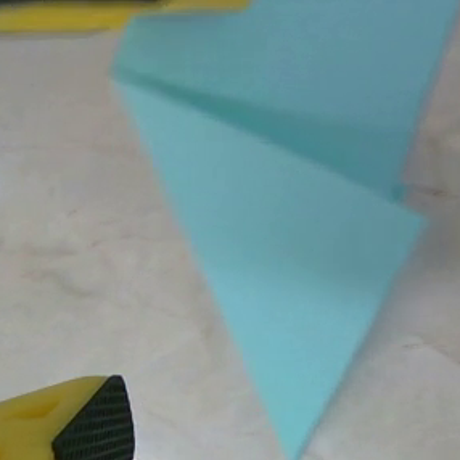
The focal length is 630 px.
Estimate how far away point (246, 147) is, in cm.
18.6
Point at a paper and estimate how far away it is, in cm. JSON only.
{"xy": [279, 110], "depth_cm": 20.3}
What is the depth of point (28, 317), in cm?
22.3
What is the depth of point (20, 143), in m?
0.236
